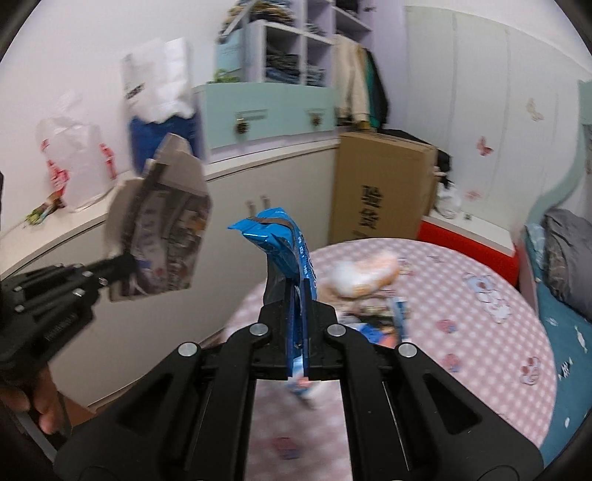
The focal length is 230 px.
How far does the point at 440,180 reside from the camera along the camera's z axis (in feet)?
4.004

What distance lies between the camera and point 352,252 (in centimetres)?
43.8

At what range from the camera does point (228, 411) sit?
0.041 m

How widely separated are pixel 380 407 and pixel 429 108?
5.579 ft

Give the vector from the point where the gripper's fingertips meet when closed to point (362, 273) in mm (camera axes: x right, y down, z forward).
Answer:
(97, 31, 199)

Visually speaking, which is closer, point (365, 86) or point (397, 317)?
point (397, 317)

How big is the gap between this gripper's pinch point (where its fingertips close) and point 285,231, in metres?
0.039

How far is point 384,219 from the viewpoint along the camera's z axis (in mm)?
1060

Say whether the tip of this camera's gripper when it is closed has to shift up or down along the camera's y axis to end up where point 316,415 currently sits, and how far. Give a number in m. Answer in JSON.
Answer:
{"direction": "down", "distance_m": 0.164}

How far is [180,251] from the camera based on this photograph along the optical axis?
202 mm

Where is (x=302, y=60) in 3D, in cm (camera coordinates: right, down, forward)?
(2.3, -79.0, 86.4)

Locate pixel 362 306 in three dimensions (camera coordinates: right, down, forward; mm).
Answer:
(97, 116, 317)

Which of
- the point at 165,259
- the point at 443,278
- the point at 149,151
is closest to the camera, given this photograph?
the point at 165,259

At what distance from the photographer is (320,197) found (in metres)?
1.164

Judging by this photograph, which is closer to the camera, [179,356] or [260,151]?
[179,356]

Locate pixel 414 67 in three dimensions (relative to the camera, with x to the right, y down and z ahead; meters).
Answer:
(0.812, -1.115, 1.130)

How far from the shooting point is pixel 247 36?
65.7 centimetres

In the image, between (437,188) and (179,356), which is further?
(437,188)

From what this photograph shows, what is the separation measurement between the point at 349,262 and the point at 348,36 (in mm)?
1714

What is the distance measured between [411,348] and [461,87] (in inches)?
66.51

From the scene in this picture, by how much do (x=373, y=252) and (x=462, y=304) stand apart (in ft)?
0.680

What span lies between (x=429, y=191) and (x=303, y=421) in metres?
1.240

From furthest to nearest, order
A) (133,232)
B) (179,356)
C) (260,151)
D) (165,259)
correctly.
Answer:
(260,151) → (165,259) → (133,232) → (179,356)

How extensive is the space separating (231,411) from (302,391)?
18.8cm

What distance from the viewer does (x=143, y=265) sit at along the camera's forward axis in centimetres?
16.0

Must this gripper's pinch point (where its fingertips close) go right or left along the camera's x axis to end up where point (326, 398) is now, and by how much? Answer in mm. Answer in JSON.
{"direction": "right", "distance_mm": 31}

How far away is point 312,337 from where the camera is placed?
76 mm
